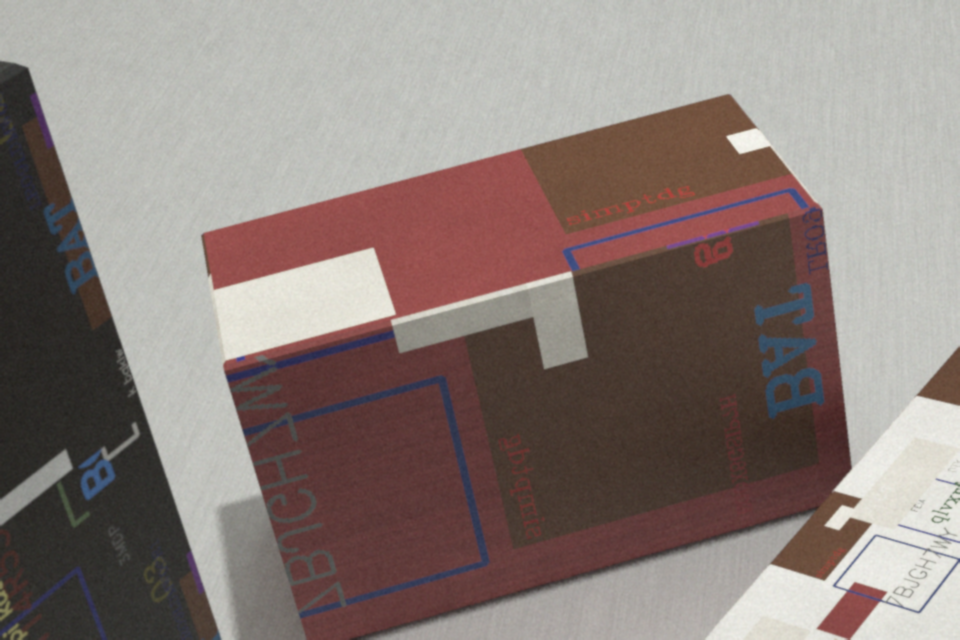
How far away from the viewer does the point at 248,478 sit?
0.489 metres

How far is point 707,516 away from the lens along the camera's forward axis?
1.413 feet

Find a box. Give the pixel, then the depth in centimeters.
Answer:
[532,365], 40.3 centimeters

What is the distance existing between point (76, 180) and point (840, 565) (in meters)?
0.357

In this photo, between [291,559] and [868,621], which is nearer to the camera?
[868,621]

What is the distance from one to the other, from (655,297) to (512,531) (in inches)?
2.43

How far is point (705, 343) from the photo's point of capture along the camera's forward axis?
1.340ft

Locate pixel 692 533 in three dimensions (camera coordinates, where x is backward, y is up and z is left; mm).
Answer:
(-432, -47, -47)

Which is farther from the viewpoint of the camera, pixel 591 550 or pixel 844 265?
pixel 844 265

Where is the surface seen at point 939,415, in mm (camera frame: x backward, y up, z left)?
(-418, -20, -98)

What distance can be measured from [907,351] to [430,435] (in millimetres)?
139

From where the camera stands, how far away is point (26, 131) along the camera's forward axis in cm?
20.8

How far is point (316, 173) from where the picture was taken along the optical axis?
62.8 cm

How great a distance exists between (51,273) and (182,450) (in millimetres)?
295

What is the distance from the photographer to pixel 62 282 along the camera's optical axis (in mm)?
216

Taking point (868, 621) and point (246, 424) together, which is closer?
point (868, 621)

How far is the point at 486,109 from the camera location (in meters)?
0.645

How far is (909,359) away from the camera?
1.569 feet
